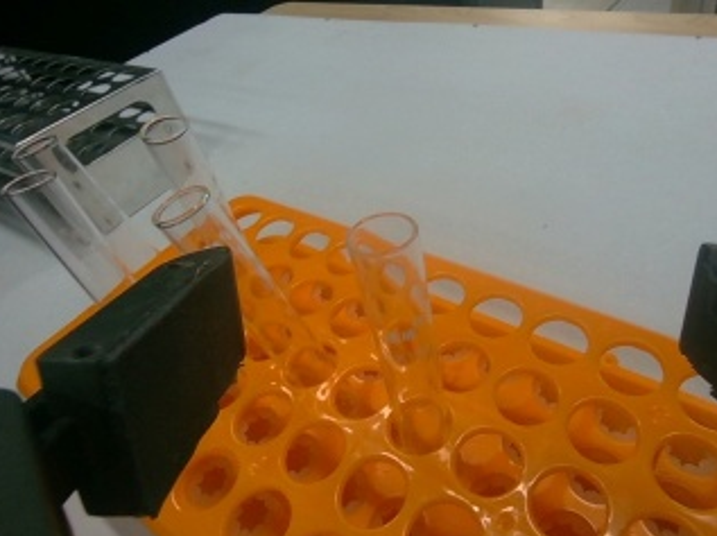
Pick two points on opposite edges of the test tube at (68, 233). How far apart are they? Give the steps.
True size ≈ 1.5 cm
Edges: (50, 250), (87, 217)
Apparent size = √((87 − 50)² + (250 − 217)²) = 50 px
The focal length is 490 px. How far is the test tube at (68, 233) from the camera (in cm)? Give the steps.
Distance from the camera = focal length × true size / apparent size = 490 × 1.5 / 50 = 14.7 cm
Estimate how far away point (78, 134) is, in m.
0.309
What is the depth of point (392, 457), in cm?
13.7
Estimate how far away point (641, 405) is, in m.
0.138
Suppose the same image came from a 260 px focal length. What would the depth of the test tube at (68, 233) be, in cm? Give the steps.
Distance from the camera = focal length × true size / apparent size = 260 × 1.5 / 50 = 7.8 cm
